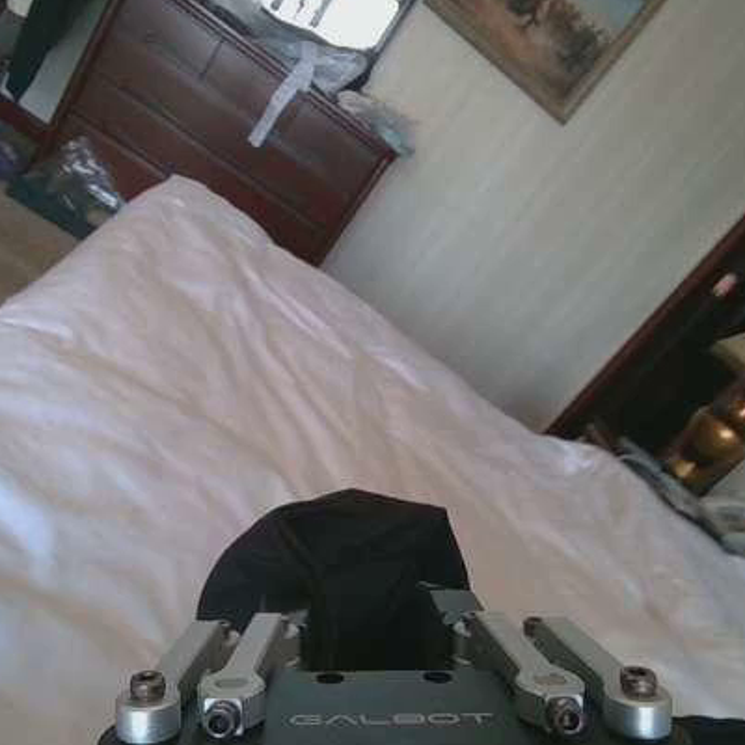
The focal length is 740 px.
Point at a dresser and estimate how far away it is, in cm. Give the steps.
Pixel: (220, 136)
Edges: (99, 50), (341, 232)
Apparent span = √((341 − 99)² + (232 − 50)²) = 303 px
Real span ≈ 111.5 cm
Distance from the camera = focal length × real span / apparent span = 740 × 111.5 / 303 = 272.3 cm
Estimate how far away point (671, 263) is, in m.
3.56
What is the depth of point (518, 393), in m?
3.85
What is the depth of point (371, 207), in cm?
340.2
